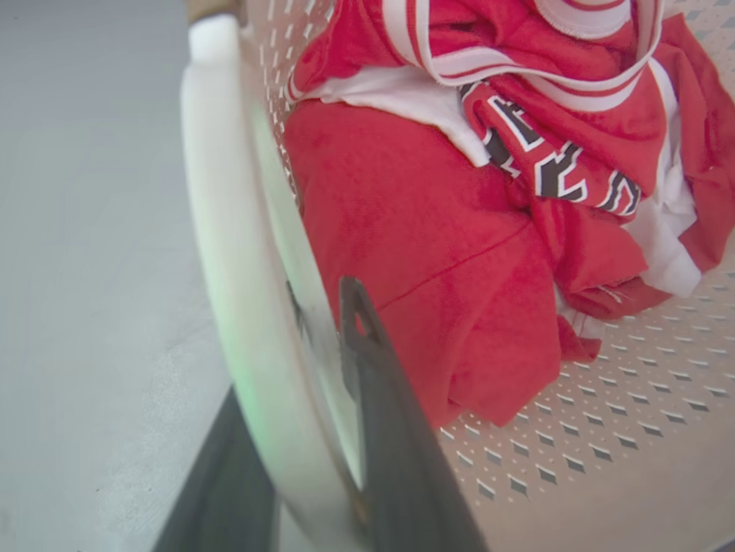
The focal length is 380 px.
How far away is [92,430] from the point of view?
0.210 m

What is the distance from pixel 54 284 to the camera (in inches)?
8.05

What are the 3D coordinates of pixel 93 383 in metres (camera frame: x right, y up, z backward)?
(-0.164, -0.065, -0.209)

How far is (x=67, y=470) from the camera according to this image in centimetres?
20.8

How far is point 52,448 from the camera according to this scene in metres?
0.206

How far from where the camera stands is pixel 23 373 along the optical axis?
7.91 inches

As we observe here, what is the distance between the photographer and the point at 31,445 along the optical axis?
20.3cm

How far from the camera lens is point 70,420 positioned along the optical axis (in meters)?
0.207

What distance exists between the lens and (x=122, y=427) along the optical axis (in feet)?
0.697

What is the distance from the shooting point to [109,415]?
21.1 cm
